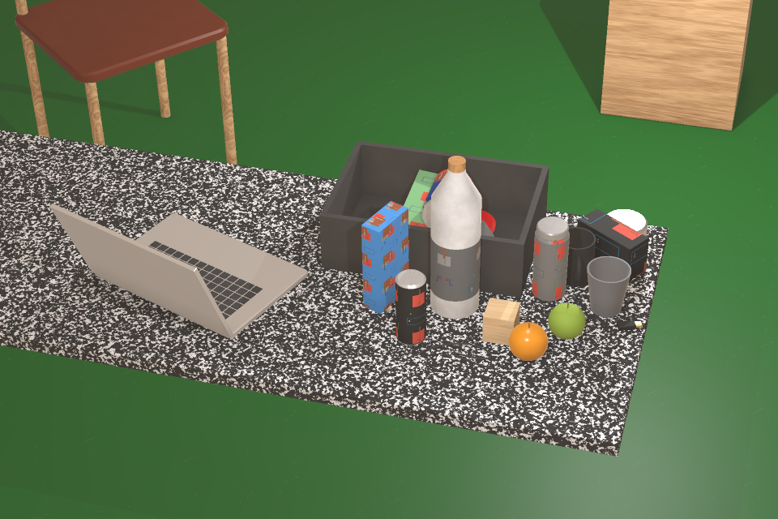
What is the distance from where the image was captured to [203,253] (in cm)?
292.7

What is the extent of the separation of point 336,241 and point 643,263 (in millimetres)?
568

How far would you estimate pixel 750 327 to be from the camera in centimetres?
374.8

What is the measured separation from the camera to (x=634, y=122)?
449.0 cm

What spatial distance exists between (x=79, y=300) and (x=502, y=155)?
1803mm

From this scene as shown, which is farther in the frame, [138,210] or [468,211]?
[138,210]

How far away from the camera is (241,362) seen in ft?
8.839

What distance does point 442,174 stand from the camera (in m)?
2.877

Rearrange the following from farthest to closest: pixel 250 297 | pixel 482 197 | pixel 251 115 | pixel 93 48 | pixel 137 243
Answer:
1. pixel 251 115
2. pixel 93 48
3. pixel 482 197
4. pixel 250 297
5. pixel 137 243

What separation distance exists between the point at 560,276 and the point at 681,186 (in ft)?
5.077

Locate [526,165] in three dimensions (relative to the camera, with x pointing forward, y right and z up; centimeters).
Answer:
(295.6, 26.2, 17.9)

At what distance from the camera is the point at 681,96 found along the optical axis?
4422 mm

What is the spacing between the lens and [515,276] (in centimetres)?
280.2

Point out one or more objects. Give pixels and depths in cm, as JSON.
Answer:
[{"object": "box", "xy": [617, 240], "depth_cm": 283.4}, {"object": "can", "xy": [411, 306], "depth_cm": 266.7}]

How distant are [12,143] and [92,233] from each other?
648 mm

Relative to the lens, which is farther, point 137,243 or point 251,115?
point 251,115

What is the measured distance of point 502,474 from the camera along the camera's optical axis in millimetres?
3360

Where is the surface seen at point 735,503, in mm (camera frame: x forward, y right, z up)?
(3285, 735, -516)
